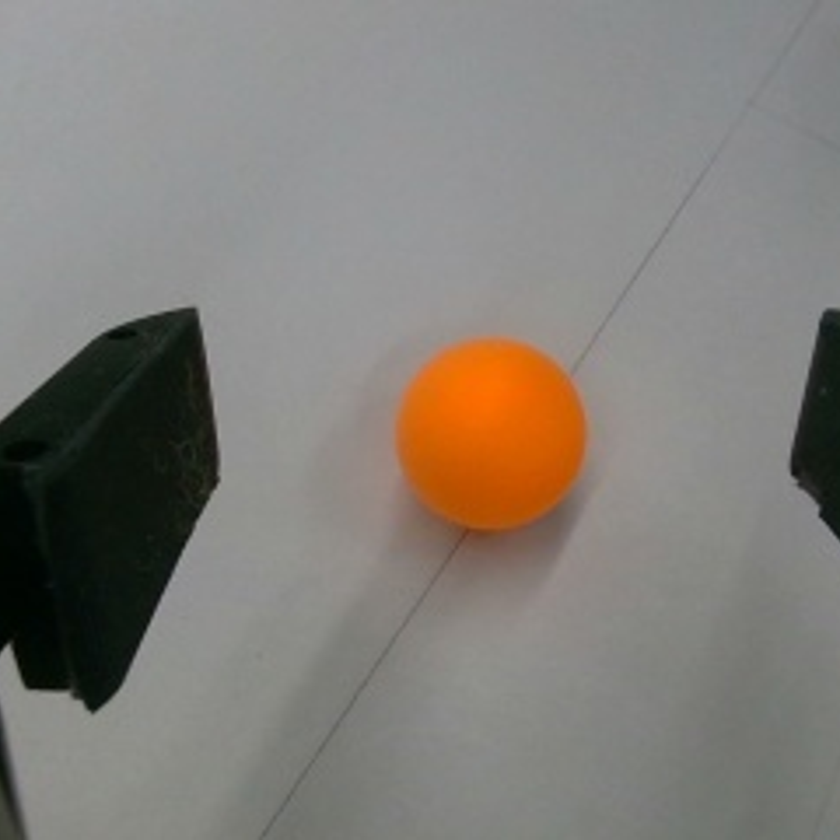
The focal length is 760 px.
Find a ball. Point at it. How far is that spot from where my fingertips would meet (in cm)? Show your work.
Where the fingertips would meet: pixel (491, 387), depth ~ 10.8 cm
Ball: pixel (488, 428), depth ~ 14.6 cm
Forward = object depth - fingertip depth = 14.6 - 10.8 = 3.8 cm
Right of the fingertips ~ 0.1 cm
Down from the fingertips ~ 0.6 cm
Straight-line distance = sqrt(forward**2 + right**2 + down**2) = sqrt(3.8**2 + 0.1**2 + 0.6**2) = 3.8 cm
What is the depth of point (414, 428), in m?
0.152
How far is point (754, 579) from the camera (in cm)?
17.2
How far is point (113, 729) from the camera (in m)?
0.150
